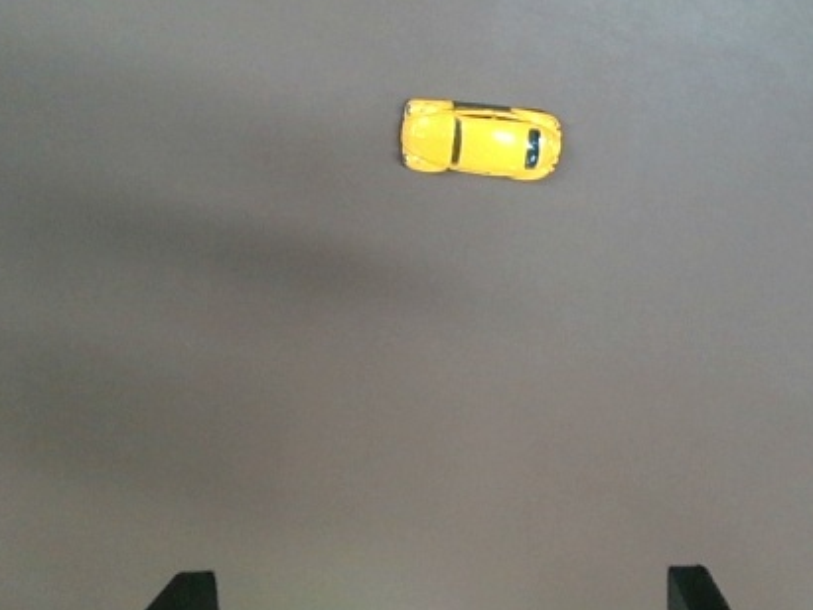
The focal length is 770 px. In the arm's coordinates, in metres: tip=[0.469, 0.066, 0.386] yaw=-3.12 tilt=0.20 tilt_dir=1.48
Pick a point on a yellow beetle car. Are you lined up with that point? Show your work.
Yellow beetle car: pixel (444, 135)
Spot straight below the gripper: (486, 213)
Gap right in the image ≈ -0.025 m
Gap up in the image ≈ 0.059 m
Image right, in the arm's axes = (cos(yaw), sin(yaw)) = (cos(-3.12), sin(-3.12)) = (-1.000, -0.022)
Image up, in the arm's axes = (-sin(yaw), cos(yaw)) = (0.022, -1.000)
Move = gap right * image right + gap up * image up = -0.025 * (-1.000, -0.022) + 0.059 * (0.022, -1.000) = (0.026, -0.058) m
Goal = tip + move = (0.469, 0.066) + (0.026, -0.058) = (0.495, 0.008) m
Distance to move = sqrt(0.026^2 + (-0.058)^2) = 0.064 m
Lined up (within 0.02 m)? 0.064 >= 0.02, so no
